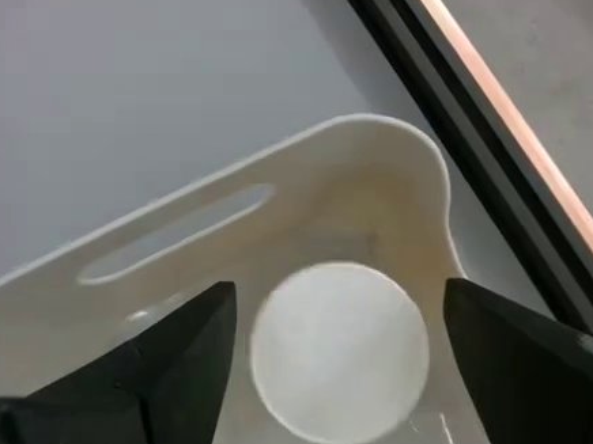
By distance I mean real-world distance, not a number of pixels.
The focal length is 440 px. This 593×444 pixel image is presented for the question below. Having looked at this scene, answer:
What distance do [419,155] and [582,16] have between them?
1057mm

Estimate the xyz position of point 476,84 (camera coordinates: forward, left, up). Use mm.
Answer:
(181, -75, 57)

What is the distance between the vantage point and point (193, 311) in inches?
3.41

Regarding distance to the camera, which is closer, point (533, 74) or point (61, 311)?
point (61, 311)

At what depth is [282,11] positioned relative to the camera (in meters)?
0.20

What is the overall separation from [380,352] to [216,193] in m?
0.06

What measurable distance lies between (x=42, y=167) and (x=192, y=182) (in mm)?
63

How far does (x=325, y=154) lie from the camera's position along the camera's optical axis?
0.11 metres

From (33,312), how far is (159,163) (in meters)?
0.09

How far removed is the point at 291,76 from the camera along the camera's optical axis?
0.20 m

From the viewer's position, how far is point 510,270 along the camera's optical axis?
0.18 metres

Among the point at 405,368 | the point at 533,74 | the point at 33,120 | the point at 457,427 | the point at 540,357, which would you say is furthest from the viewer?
the point at 533,74

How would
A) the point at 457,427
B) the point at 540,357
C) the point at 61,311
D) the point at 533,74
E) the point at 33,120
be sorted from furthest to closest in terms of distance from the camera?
1. the point at 533,74
2. the point at 33,120
3. the point at 457,427
4. the point at 61,311
5. the point at 540,357

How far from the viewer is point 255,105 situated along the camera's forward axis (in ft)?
0.64

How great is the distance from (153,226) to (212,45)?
122 mm

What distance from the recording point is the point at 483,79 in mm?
185

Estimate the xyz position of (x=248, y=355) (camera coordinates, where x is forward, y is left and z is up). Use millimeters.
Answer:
(169, 18, -51)

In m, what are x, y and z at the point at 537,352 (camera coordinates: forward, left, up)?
(0.069, -0.039, -0.021)

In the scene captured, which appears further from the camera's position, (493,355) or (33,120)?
(33,120)

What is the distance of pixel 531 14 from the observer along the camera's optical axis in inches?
35.31

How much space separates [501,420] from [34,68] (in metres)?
0.22

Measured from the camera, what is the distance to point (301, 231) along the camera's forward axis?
17.5 centimetres

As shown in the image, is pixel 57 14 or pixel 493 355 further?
pixel 57 14
